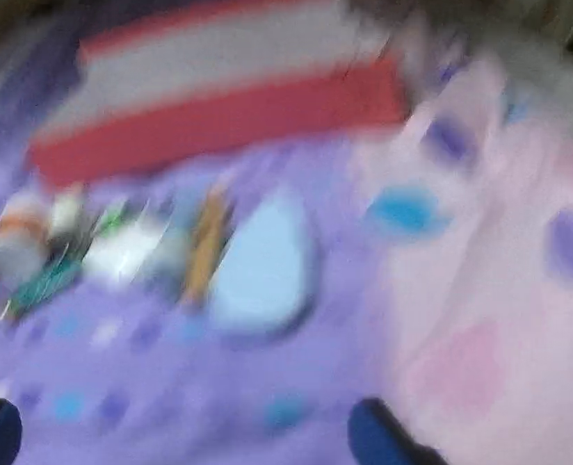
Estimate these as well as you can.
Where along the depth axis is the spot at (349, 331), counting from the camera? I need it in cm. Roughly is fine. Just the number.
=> 17
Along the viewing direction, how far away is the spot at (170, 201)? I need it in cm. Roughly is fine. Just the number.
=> 27
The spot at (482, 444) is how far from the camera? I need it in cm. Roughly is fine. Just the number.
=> 13
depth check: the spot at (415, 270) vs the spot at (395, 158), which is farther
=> spot at (395, 158)
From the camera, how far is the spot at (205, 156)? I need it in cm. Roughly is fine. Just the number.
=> 30
